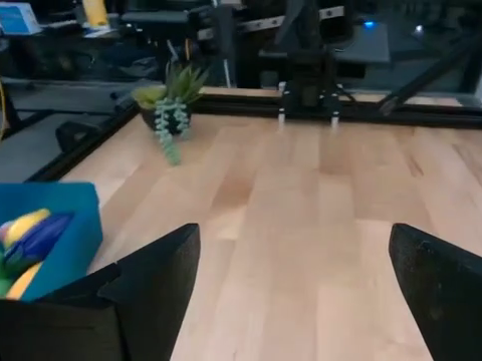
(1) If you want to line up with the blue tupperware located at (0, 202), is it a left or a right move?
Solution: Left, I think.
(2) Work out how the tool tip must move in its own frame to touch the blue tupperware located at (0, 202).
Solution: The gripper should go 30.3 cm left, 8.4 cm down and 22.7 cm forward.
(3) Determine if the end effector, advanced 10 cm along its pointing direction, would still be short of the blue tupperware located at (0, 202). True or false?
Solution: True
